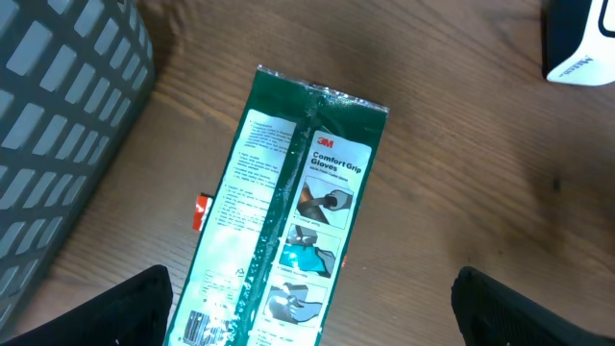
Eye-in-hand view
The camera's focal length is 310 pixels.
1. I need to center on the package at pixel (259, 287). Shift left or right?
left
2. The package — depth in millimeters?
285 millimeters
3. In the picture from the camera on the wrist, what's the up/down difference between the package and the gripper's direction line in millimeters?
147 millimeters down
